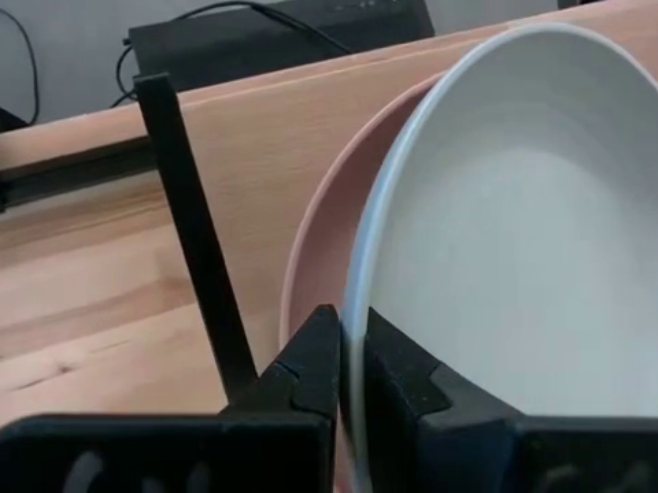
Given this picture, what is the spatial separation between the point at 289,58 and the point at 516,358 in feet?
2.08

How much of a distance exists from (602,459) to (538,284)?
12.6cm

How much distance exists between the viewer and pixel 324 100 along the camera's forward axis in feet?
0.56

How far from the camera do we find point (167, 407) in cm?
30.2

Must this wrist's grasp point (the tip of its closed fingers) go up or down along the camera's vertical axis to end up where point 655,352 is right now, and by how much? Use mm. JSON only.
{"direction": "down", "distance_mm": 21}

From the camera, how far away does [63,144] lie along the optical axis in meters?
0.27

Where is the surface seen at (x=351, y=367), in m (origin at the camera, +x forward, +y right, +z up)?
(0.089, 0.004, -0.024)

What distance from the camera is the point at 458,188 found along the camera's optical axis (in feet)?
0.45

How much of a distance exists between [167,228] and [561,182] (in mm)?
236

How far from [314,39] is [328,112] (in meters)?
0.58

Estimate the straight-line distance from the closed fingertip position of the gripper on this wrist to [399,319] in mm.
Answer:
20

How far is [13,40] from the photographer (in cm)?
100.9

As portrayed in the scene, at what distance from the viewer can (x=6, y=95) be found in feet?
3.31

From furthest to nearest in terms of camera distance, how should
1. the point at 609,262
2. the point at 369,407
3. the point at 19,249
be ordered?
the point at 19,249
the point at 609,262
the point at 369,407

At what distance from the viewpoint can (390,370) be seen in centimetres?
7.2

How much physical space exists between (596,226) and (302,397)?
5.86 inches

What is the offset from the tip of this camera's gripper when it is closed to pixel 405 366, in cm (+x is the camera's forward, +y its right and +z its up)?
(-3.6, 0.7, 0.0)

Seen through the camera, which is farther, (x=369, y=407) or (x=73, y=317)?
(x=73, y=317)

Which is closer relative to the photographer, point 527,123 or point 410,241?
point 410,241

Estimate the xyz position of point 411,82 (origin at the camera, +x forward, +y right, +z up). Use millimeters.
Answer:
(177, 33, 65)

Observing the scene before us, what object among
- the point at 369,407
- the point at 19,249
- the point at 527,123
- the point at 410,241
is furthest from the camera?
the point at 19,249

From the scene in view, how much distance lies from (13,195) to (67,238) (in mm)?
41

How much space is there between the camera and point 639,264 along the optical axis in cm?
17.4

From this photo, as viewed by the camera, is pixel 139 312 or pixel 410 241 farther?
pixel 139 312

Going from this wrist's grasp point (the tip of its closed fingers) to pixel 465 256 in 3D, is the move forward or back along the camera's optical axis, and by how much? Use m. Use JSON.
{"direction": "forward", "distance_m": 0.029}

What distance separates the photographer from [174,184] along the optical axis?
12.6cm

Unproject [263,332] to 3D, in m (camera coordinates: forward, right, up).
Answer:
(0.168, -0.025, -0.033)
